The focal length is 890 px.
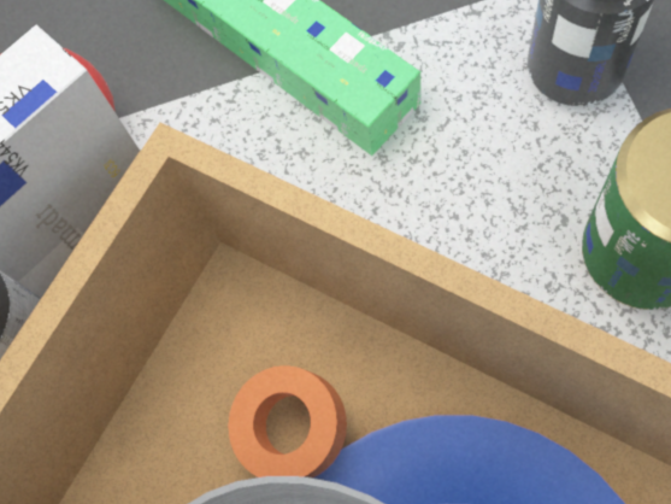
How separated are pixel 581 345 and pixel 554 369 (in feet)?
0.140

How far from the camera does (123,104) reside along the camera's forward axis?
0.589 m

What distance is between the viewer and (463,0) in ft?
1.942

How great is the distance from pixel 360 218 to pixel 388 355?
0.123m

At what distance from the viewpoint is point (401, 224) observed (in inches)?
21.26

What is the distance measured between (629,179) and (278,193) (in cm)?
16.6

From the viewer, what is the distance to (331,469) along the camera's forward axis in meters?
0.475

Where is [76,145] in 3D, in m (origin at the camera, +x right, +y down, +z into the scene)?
(-0.123, -0.051, 0.430)

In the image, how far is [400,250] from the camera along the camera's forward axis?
40.7 centimetres

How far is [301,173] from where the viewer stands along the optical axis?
55.8 centimetres

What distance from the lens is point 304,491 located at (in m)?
0.399

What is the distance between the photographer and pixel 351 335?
0.516m

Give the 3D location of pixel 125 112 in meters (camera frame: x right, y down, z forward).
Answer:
(-0.136, -0.090, 0.586)
